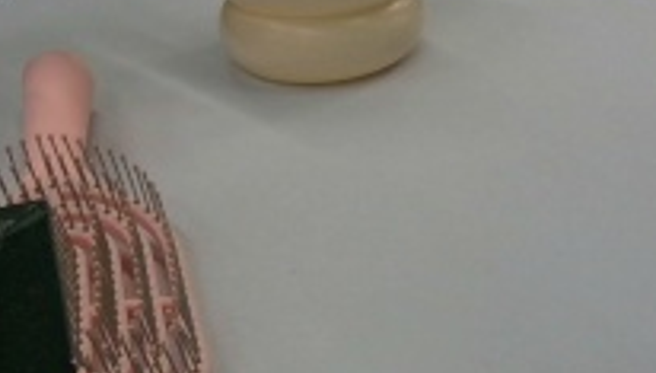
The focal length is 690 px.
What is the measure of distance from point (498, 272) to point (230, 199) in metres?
0.102

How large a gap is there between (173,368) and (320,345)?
40 millimetres

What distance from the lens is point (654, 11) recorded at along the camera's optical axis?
14.95 inches

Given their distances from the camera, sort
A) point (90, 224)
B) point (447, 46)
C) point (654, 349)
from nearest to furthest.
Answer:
1. point (654, 349)
2. point (90, 224)
3. point (447, 46)

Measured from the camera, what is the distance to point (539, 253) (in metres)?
0.215

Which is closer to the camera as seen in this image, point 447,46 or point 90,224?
point 90,224

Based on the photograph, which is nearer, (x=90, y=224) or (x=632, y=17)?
(x=90, y=224)

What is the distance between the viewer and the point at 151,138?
0.991ft

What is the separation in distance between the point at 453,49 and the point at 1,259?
0.311 metres

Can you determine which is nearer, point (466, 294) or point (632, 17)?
point (466, 294)

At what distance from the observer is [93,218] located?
225 millimetres

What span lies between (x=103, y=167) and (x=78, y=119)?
0.068ft

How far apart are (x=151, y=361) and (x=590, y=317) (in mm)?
121

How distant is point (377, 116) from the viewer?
0.991 ft

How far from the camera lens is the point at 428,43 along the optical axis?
0.370 metres

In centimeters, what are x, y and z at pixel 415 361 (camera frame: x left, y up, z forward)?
(-2.4, -4.7, 18.2)

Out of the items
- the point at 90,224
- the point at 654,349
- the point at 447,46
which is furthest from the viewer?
the point at 447,46

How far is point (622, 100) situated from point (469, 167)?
3.41 inches

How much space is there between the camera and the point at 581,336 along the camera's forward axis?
184mm

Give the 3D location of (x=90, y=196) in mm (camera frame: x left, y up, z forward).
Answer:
(79, -4, 236)

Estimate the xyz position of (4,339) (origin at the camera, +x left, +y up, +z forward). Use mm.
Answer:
(34, -16, 74)

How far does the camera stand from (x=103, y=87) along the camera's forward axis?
35.1 centimetres

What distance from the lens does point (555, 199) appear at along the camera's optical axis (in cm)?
23.9
